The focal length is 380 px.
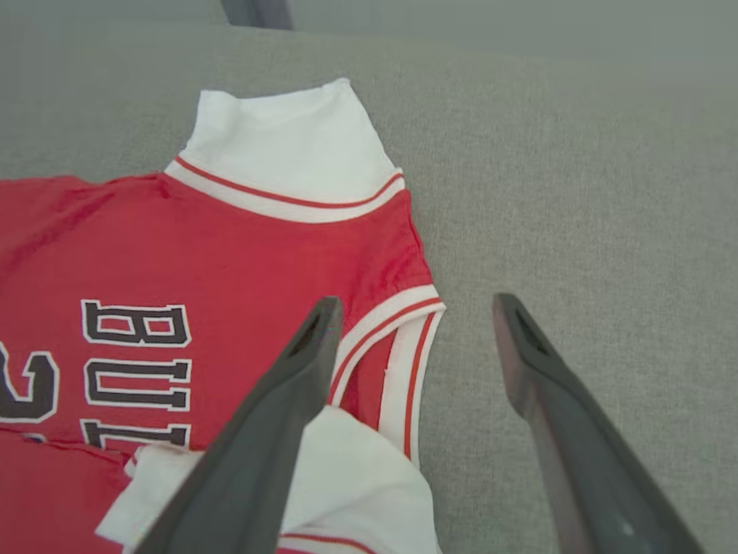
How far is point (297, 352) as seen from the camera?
8.8 cm

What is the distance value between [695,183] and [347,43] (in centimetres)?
29.7

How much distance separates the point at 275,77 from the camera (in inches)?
12.13

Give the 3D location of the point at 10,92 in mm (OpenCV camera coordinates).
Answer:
(-294, -151, 321)

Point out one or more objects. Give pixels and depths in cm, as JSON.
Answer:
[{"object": "garment", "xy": [142, 245], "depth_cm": 24.5}]

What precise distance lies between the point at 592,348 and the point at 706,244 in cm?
11.8

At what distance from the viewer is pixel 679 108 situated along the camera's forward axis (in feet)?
0.935

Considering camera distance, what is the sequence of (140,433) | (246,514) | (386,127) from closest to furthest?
(246,514), (140,433), (386,127)

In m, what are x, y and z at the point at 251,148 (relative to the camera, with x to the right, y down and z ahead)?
(-0.079, -0.087, 0.265)

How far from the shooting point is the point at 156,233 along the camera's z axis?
24.7 cm

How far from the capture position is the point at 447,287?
0.757 feet

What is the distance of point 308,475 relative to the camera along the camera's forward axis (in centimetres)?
18.3

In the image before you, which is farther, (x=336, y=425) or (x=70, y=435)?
(x=70, y=435)

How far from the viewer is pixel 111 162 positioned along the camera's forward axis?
11.03 inches

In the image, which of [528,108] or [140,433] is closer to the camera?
[140,433]

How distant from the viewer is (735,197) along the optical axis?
0.249 meters

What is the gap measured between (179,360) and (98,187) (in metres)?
0.138

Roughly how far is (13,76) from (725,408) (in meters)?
0.581
